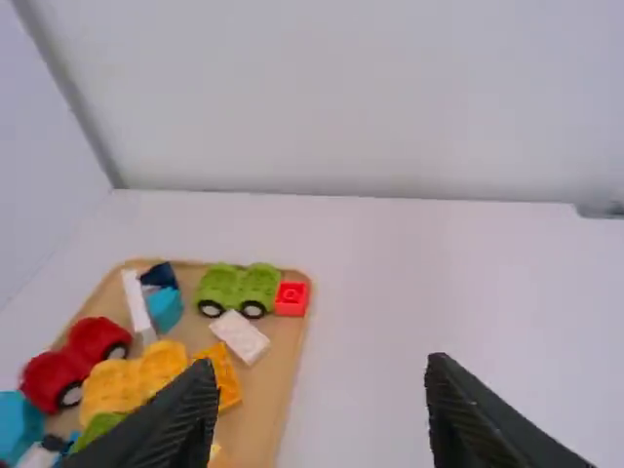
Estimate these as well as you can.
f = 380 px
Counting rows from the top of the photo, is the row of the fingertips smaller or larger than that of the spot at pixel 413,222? larger
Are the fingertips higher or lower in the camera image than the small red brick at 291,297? lower
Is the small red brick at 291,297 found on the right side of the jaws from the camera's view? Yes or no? no
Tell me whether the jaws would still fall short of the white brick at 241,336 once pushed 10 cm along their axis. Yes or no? yes
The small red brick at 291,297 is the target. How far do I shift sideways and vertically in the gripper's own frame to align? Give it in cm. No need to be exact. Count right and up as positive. -3, -17
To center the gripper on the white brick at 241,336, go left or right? left
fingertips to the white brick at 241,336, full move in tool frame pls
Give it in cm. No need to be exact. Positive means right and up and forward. -8, -19, 23
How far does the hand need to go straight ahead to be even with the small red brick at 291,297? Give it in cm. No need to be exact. 28
